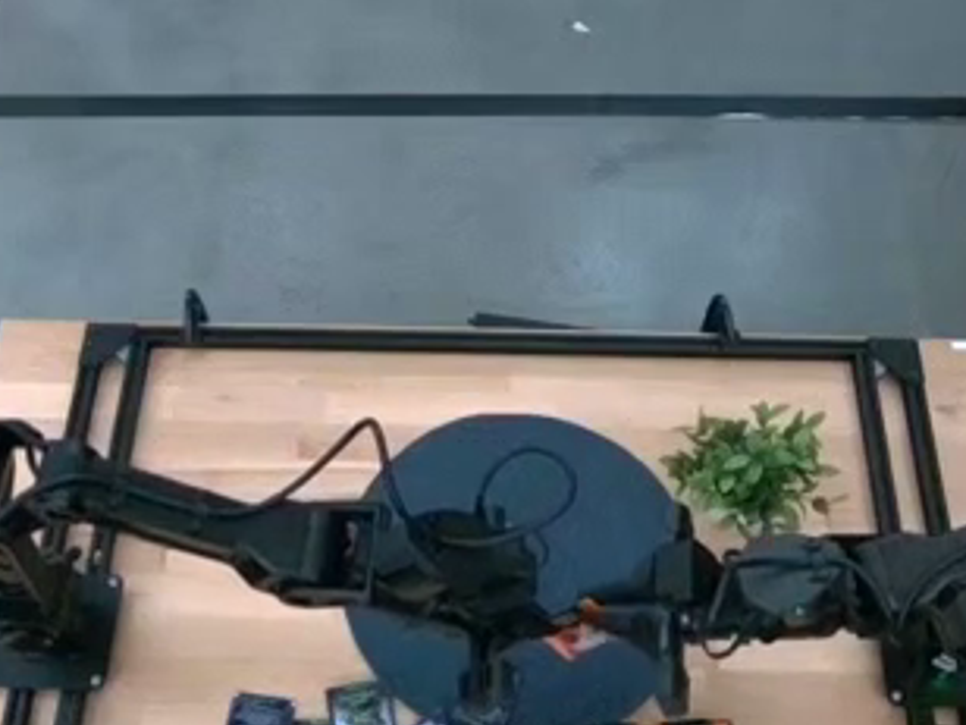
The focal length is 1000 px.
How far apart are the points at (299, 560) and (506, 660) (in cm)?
18.9
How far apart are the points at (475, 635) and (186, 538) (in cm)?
25.8
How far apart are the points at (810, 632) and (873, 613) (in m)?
0.050
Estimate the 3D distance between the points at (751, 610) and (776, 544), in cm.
8.5
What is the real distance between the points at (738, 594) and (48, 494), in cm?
52.5
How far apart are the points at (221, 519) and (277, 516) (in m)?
0.043
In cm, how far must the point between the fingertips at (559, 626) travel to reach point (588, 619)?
4.3
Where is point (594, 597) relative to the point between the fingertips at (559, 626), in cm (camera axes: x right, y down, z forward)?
2.9, -2.8, -2.2
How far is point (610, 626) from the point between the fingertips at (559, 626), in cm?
6.4
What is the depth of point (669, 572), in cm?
78.7
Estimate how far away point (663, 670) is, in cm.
80.0
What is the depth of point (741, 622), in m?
0.809
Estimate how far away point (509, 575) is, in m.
0.790
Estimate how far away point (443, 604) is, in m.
0.805
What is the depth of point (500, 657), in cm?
80.8
